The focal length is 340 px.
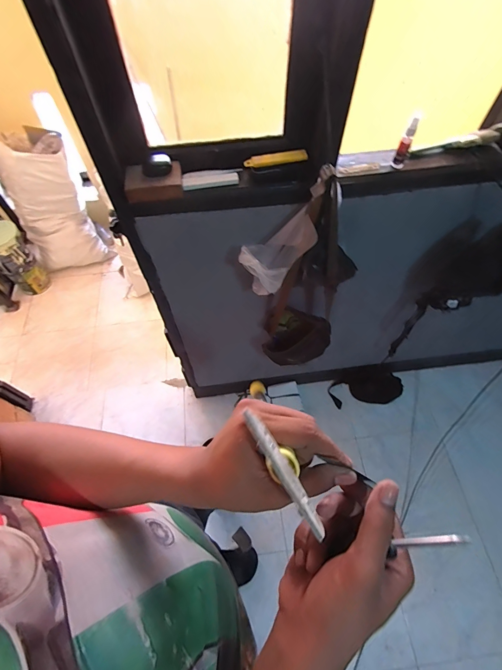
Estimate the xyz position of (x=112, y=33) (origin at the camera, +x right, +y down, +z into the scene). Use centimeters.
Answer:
(-22.4, -48.4, 53.9)

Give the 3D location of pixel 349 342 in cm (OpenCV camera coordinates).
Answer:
(40.4, 3.1, 137.4)

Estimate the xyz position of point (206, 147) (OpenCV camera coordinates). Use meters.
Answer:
(-0.090, -0.383, 0.684)

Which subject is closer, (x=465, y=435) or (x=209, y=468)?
(x=209, y=468)

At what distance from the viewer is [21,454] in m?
0.337

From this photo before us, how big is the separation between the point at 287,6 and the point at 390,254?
62.8 centimetres

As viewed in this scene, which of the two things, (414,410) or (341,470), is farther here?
(414,410)

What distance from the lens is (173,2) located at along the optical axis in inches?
20.48

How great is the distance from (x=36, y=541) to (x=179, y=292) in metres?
0.762

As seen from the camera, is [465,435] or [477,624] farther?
[465,435]

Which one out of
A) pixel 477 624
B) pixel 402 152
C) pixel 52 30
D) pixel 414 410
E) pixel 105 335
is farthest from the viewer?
pixel 105 335

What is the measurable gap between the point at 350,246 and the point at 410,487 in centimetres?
115.9

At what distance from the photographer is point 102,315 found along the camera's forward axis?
208.5 centimetres

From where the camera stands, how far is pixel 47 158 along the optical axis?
1719 millimetres

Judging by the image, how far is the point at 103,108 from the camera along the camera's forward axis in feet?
1.927

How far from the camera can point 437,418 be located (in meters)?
1.647

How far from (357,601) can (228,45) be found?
0.764 m

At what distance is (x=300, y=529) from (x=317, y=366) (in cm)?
125.9

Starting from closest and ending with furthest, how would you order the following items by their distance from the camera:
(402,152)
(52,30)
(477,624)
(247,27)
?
(52,30)
(247,27)
(402,152)
(477,624)

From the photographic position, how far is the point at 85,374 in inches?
71.73

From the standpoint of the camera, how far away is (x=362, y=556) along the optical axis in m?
0.240

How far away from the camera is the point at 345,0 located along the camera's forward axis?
1.566 ft

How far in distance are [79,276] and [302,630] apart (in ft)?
7.495
